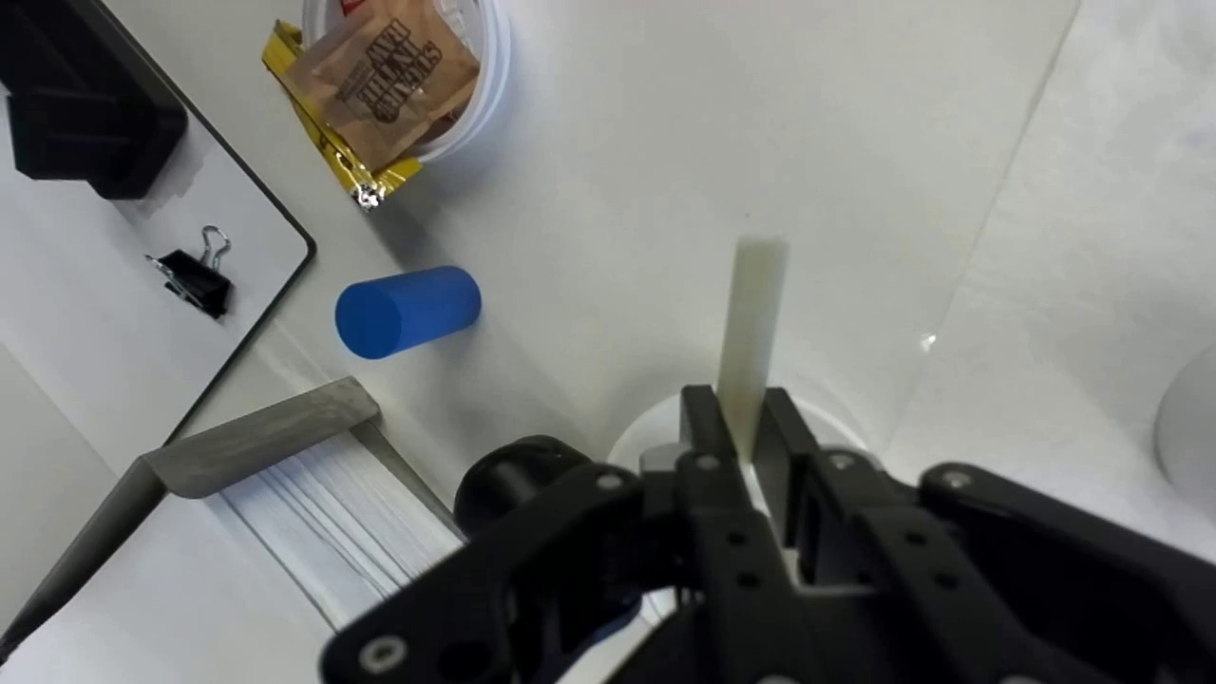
> Please tell me the depth of the blue cylinder at (403, 310) as seen from the camera. Give it in mm. Digits only.
262
> Find the true width of the blue cylinder at (403, 310). Give it in mm. Digits only.
28
